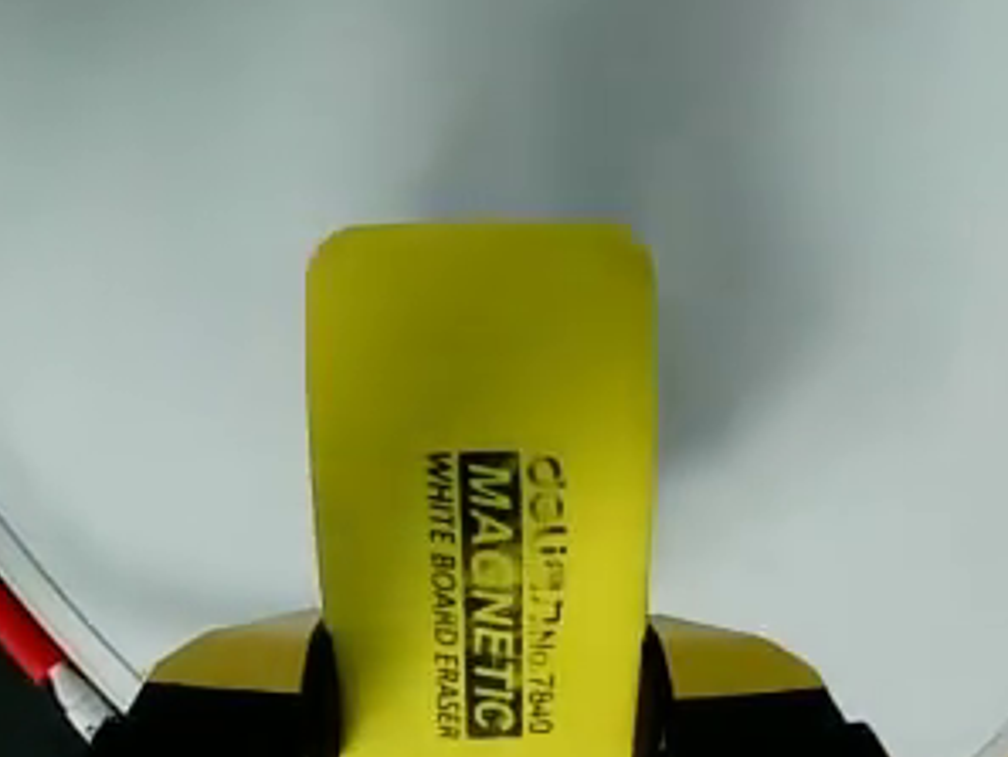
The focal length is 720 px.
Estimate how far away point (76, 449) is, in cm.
17.7
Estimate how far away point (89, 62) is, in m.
0.176
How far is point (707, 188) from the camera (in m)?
0.165
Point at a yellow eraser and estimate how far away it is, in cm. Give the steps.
Location: (480, 351)
Edges: (320, 551), (646, 551)
Size in pixels = 646 - 320 = 326 px
Actual size ≈ 4.3 cm
Depth = focal length * actual size / size in pixels = 720 * 4.3 / 326 = 9.5 cm
